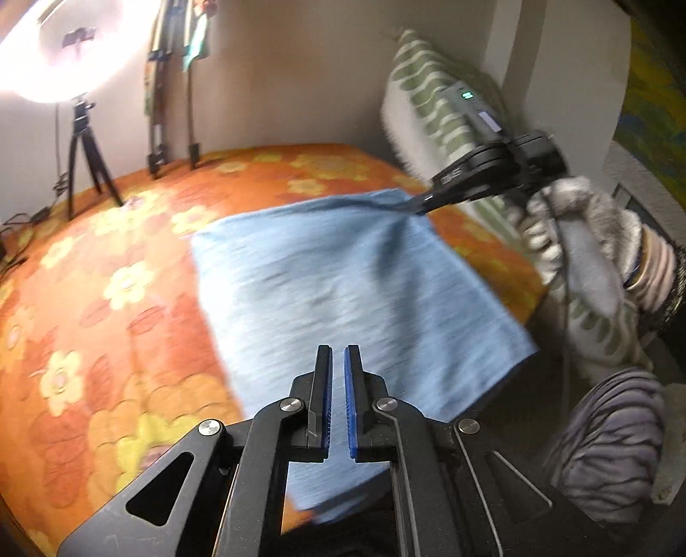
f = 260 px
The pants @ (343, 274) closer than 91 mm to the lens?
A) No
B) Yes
A

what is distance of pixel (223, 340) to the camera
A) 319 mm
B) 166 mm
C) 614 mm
B

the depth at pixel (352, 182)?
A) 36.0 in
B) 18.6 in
B

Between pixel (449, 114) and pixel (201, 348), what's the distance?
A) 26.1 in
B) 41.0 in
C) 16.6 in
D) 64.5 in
A

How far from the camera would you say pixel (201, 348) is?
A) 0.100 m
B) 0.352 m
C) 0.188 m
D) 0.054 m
C

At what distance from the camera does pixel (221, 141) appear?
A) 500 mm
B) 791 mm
A

